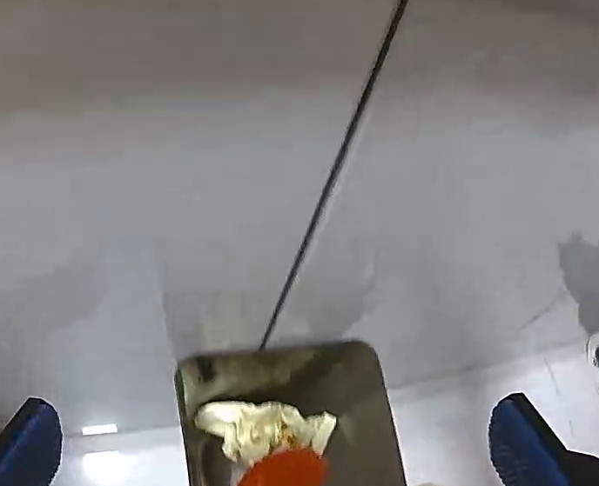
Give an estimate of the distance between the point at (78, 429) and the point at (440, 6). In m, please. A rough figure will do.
My estimate is 0.67 metres.

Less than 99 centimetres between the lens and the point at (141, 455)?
Yes.

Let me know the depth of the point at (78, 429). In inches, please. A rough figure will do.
Estimated at 25 inches.

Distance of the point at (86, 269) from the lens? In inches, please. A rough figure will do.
Somewhere near 12 inches.

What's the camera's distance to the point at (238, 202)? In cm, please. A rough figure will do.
It's roughly 28 centimetres from the lens.

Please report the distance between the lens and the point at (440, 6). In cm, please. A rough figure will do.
Maybe 20 centimetres.

